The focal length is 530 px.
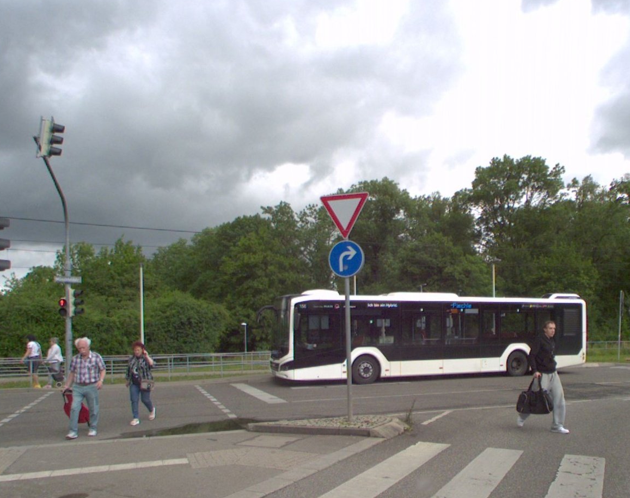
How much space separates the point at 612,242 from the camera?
60.8 metres

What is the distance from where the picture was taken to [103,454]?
272 inches

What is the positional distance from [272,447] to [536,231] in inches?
3002

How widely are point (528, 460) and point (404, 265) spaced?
41169 mm

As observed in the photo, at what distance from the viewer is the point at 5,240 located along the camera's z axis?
298 inches

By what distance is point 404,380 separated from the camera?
17.6 m

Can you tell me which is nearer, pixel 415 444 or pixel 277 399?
pixel 415 444

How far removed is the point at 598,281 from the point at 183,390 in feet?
198

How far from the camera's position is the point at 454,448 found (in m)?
6.68

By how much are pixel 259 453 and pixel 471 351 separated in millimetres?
12752

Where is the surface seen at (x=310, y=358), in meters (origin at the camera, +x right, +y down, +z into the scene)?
(-0.09, 3.38, 16.33)

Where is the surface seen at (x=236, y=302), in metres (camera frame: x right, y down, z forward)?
(-8.79, 6.18, 61.64)

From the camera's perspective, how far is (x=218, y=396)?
1386 centimetres

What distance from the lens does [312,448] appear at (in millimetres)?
6881

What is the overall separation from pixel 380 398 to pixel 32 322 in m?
26.4

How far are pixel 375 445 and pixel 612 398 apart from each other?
24.4 feet

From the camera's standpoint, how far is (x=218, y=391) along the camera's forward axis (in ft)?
50.0

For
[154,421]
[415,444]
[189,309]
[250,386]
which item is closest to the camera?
[415,444]

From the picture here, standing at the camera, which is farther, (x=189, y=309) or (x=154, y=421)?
(x=189, y=309)

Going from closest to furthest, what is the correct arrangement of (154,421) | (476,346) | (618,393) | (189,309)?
1. (154,421)
2. (618,393)
3. (476,346)
4. (189,309)

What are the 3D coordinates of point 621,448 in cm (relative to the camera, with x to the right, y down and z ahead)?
(412, 260, 638)

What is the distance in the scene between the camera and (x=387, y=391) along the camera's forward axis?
46.3 feet

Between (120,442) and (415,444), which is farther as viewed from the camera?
(120,442)
